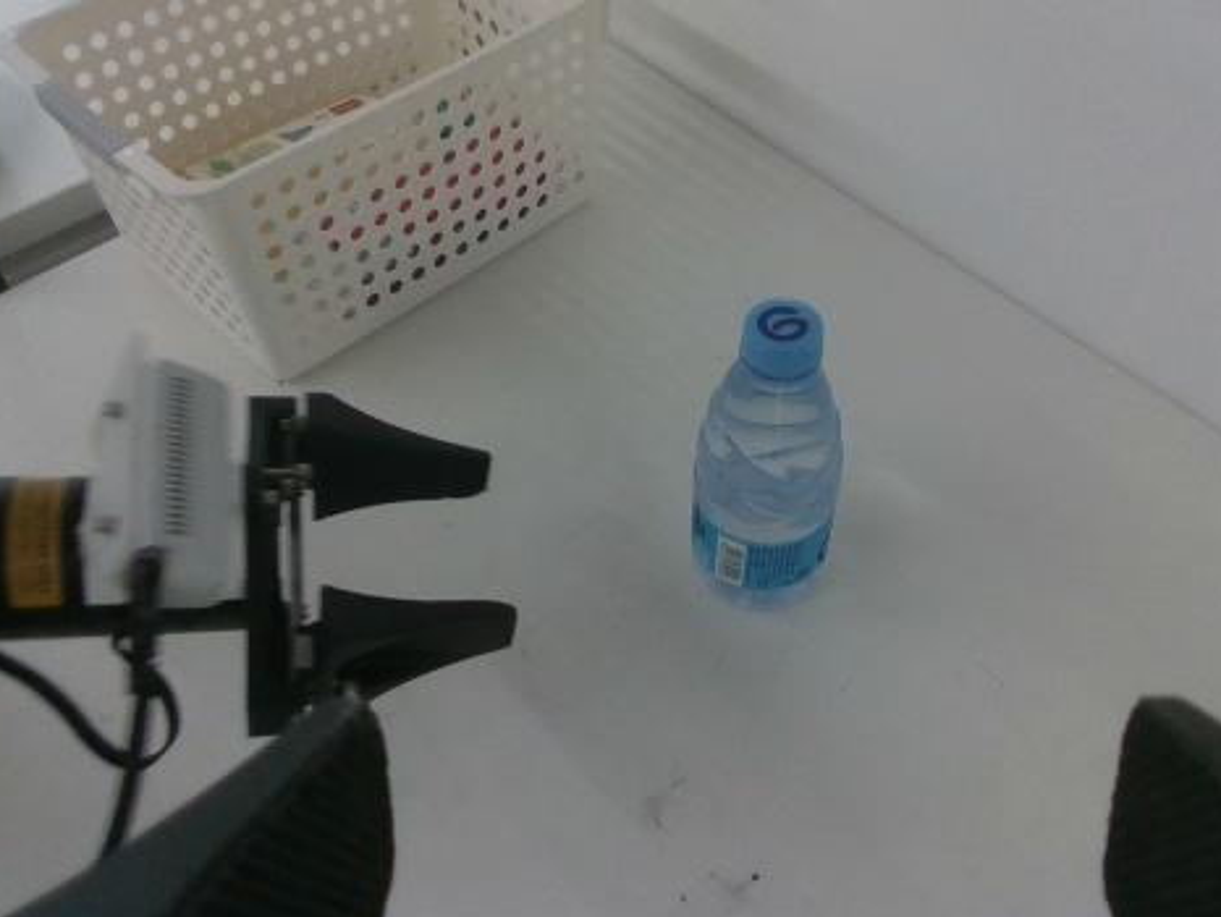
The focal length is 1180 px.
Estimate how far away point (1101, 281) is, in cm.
66.5
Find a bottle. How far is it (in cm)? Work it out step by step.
Pixel: (769, 486)
Edge pixels: (699, 444), (842, 455)
Size in pixels = √((842 - 699)² + (455 - 444)²) = 143 px
Actual size ≈ 6.1 cm
Distance = focal length × actual size / size in pixels = 1180 × 6.1 / 143 = 50.3 cm
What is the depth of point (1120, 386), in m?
0.66
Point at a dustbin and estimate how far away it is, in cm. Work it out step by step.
Pixel: (378, 184)
Edge pixels: (98, 189), (585, 189)
Size in pixels = 585 - 98 = 487 px
Actual size ≈ 26.6 cm
Distance = focal length × actual size / size in pixels = 1180 × 26.6 / 487 = 64.5 cm
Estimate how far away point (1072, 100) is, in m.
0.61
